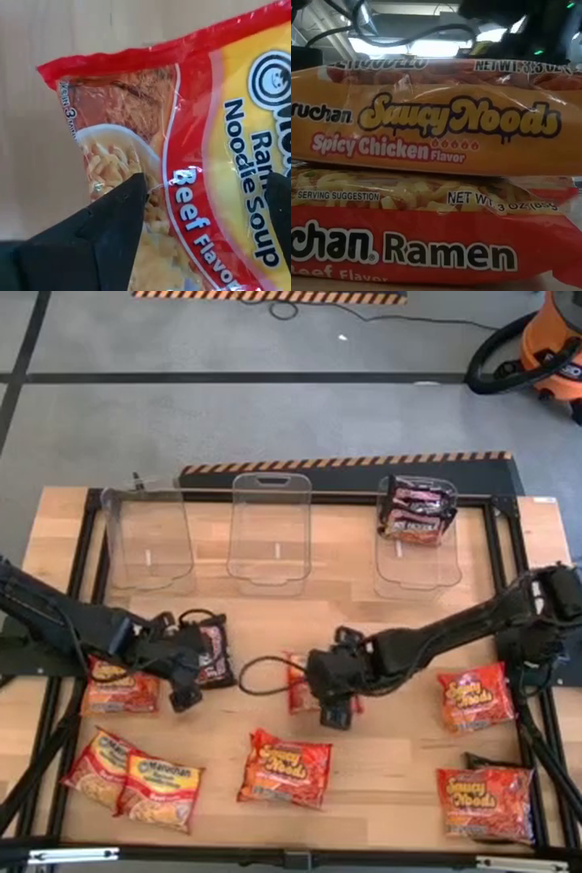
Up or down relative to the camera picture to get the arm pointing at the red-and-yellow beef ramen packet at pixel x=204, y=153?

Up.

